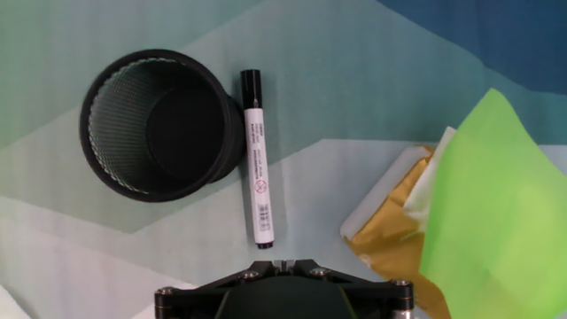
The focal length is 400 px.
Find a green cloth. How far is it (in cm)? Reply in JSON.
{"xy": [479, 213], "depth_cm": 26.2}
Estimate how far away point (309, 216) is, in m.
0.33
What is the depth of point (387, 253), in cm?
27.9
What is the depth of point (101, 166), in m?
0.24
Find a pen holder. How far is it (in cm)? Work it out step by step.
Position in the image: (116, 72)
Opposite edges: (87, 159), (225, 92)
Size in pixels = √((225 − 87)² + (159 − 92)²) = 153 px
Physical size ≈ 9.0 cm
Distance = focal length × physical size / size in pixels = 400 × 9.0 / 153 = 23.5 cm
